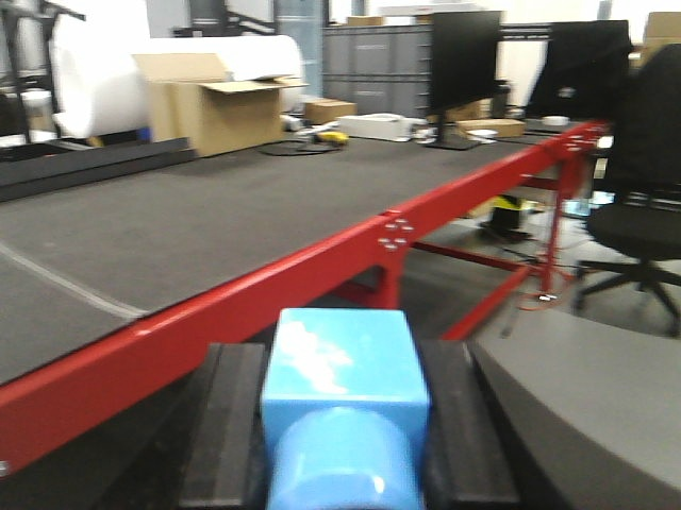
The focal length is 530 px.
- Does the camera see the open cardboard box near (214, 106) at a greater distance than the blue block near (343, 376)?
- yes
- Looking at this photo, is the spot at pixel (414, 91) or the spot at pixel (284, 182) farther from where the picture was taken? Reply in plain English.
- Of the spot at pixel (414, 91) and the spot at pixel (284, 182), the more remote from the camera is the spot at pixel (414, 91).
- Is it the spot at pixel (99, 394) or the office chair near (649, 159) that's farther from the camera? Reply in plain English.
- Seen from the camera, of the spot at pixel (99, 394) and the office chair near (649, 159) the further one is the office chair near (649, 159).
